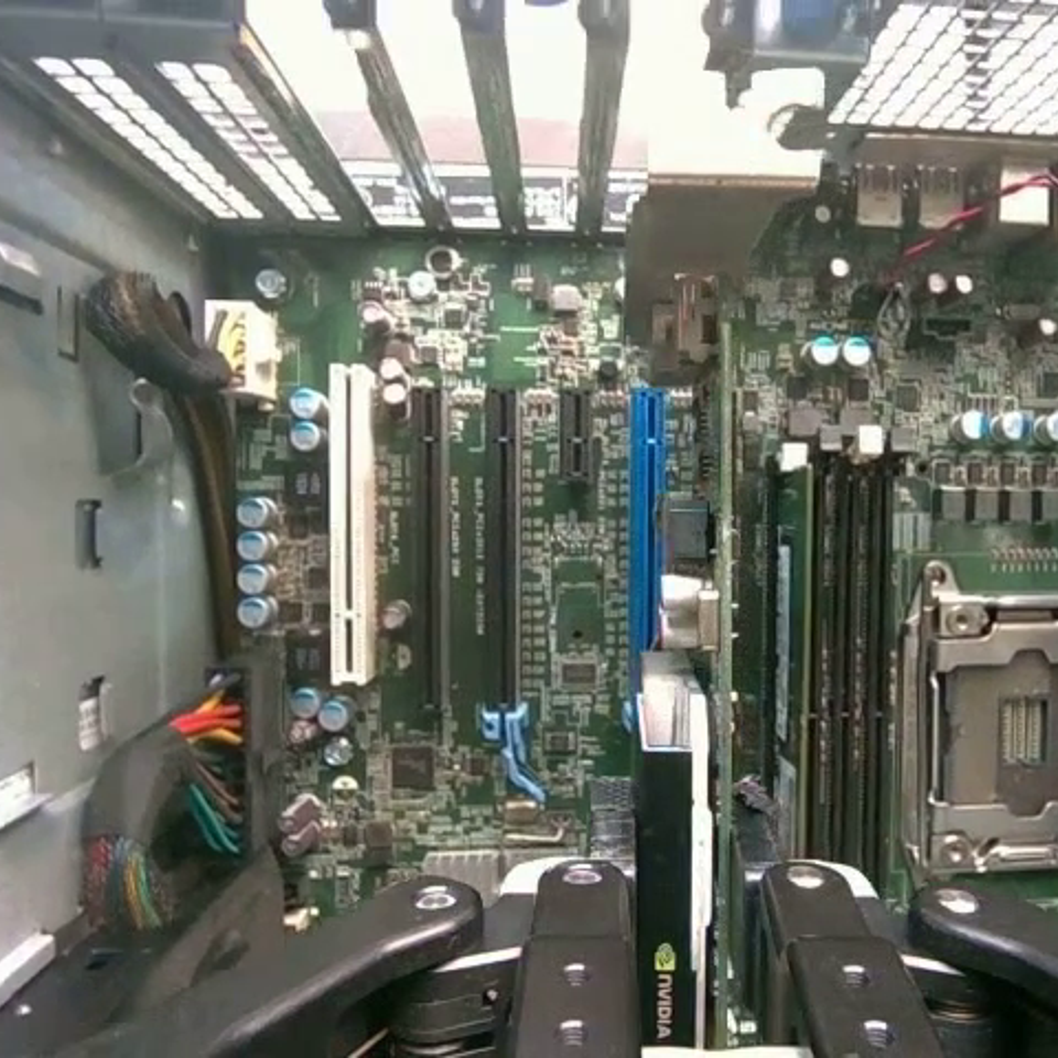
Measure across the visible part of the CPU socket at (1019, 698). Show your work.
Actual size ≈ 8.4 cm
Opposite edges: (1019, 596), (1019, 869)
Size in the image = 869 − 596 = 273 px
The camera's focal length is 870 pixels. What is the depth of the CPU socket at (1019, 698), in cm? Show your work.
Depth = focal length × actual size ÷ size in the image = 870 × 8.4 ÷ 273 = 26.8 cm
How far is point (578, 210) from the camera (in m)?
0.23
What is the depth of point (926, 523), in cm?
26.0
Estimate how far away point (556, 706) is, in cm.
25.2
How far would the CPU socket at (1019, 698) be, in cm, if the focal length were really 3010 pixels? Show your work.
Depth = focal length × actual size ÷ size in the image = 3010 × 8.4 ÷ 273 = 92.6 cm
